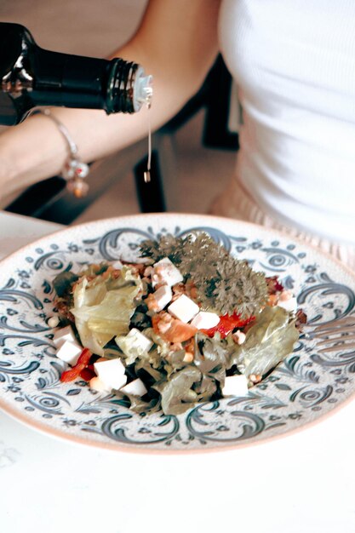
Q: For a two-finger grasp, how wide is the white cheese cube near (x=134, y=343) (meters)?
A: 0.016 meters
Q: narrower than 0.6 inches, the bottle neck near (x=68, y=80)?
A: no
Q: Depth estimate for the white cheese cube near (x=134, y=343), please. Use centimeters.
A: 63.3 centimeters
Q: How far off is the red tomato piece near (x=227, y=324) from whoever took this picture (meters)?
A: 0.660 meters
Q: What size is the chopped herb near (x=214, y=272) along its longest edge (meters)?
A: 0.090 meters
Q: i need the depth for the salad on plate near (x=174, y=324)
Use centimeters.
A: 64.1 centimeters
